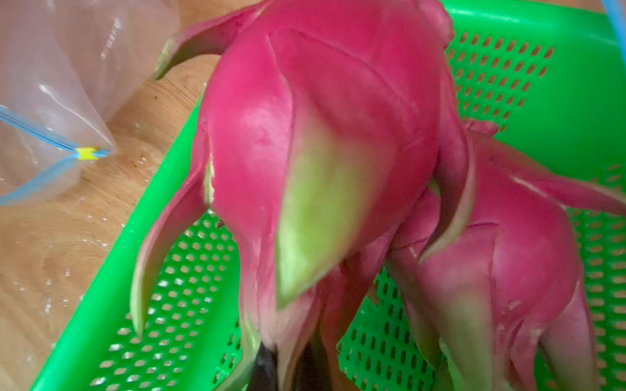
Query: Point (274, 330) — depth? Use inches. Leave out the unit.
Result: 2.8
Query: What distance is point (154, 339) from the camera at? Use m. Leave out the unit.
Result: 0.165
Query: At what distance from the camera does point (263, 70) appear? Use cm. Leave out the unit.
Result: 7.0
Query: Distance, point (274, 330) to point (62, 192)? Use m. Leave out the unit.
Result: 0.311
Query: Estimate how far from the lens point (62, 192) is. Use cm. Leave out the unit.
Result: 26.9
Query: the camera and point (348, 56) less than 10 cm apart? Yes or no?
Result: yes
